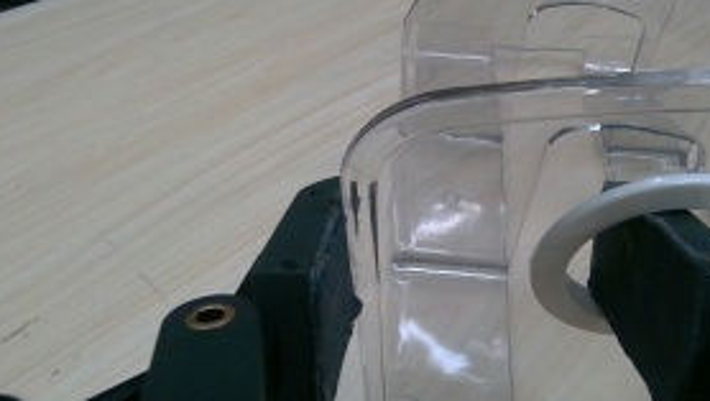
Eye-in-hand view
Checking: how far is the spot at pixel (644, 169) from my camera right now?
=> 7 centimeters.
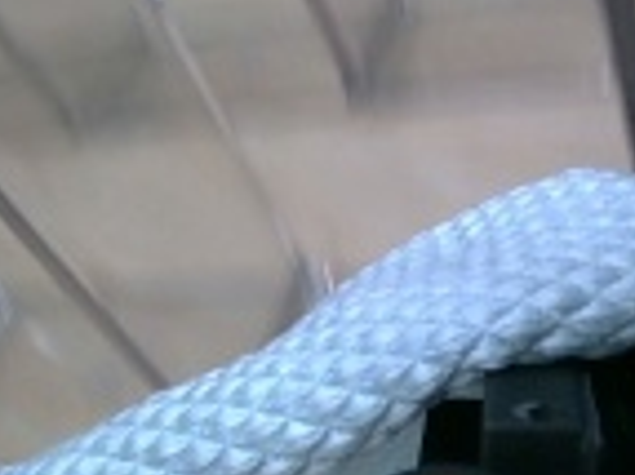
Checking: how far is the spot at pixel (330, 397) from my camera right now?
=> 9 centimeters.
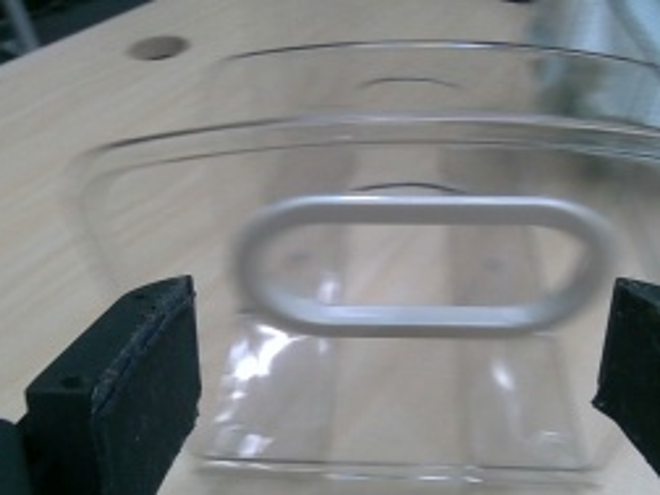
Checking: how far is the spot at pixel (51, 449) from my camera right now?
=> 7 centimeters.
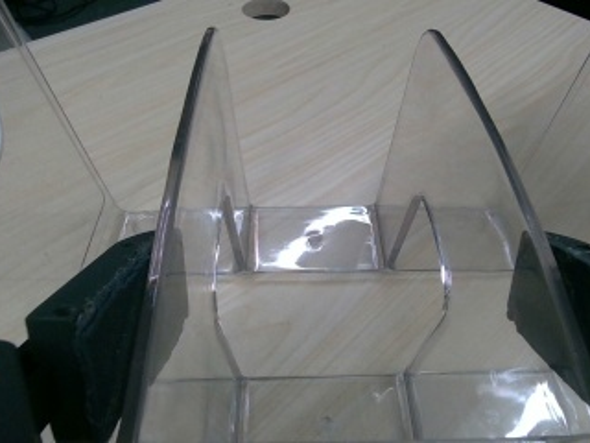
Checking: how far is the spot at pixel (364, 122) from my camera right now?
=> 31 centimeters.
